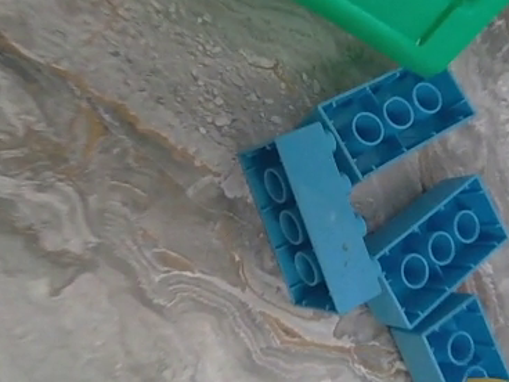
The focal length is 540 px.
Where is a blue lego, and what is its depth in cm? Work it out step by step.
Location: (300, 191)
Endpoints: (282, 136), (345, 312)
Apparent size = sqrt((345 - 282)^2 + (312 - 136)^2) = 187 px
Actual size ≈ 6.3 cm
Depth = focal length * actual size / apparent size = 540 * 6.3 / 187 = 18.2 cm
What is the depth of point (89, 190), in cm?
18.5
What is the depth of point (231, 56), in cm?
20.9
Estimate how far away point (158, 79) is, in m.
0.197
